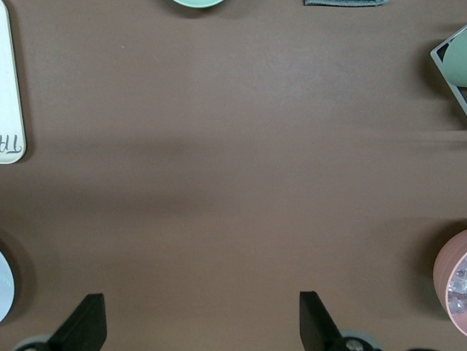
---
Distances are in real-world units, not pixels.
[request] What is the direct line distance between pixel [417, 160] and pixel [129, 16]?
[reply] About 52.0 cm apart.
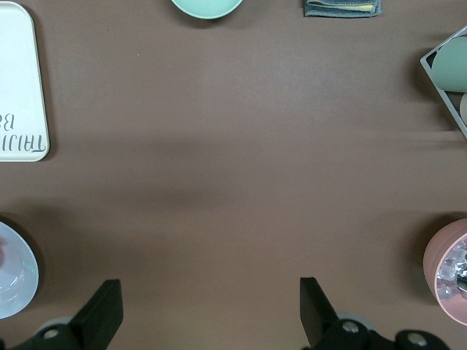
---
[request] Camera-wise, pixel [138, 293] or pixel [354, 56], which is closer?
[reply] Pixel [354, 56] is nearer.
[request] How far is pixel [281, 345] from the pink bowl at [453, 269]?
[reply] Best guess: 35.9 cm.
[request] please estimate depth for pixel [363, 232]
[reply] I'd say 57.9 cm.
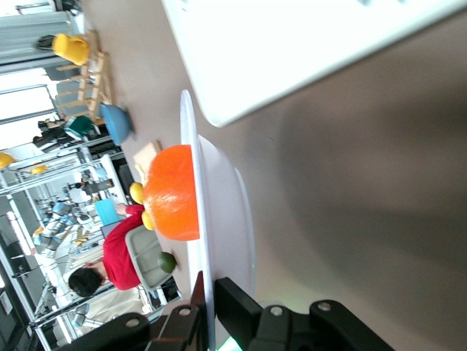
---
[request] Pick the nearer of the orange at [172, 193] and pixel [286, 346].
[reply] Pixel [286, 346] is closer.
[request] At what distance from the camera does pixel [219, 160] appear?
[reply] 17.0 cm, roughly.
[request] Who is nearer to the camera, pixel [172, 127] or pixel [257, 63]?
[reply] Pixel [257, 63], I think.
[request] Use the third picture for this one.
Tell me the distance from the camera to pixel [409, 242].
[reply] It's roughly 21.9 cm from the lens.
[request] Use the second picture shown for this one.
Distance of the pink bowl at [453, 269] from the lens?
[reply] 53.2 cm.
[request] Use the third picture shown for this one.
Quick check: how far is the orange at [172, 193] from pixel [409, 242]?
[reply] Around 18.0 cm, point to point.
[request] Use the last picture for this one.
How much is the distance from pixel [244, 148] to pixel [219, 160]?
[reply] It's about 22.3 cm.
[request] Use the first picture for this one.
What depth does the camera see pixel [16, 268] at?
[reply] 59.0 cm, roughly.
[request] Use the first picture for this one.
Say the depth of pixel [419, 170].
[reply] Looks like 55.7 cm.
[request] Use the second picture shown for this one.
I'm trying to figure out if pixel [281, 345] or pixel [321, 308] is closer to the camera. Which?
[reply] Pixel [321, 308] sits closer.
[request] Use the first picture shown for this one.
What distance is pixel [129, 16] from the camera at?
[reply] Roughly 50.3 cm.
